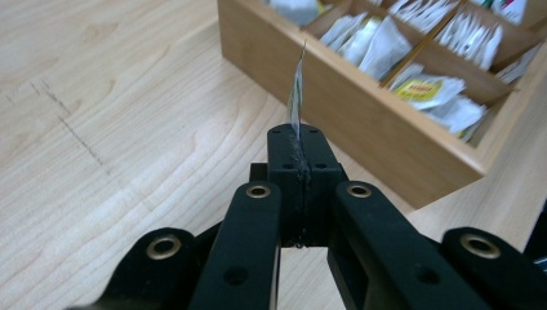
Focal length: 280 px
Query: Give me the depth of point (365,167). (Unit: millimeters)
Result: About 234mm
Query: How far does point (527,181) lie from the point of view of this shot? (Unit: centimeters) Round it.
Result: About 25cm
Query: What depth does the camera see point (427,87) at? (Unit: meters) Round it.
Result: About 0.20m
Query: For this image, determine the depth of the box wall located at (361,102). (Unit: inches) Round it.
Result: About 8in
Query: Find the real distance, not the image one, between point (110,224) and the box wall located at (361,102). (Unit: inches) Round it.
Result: About 8in
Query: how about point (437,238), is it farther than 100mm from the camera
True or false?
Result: True
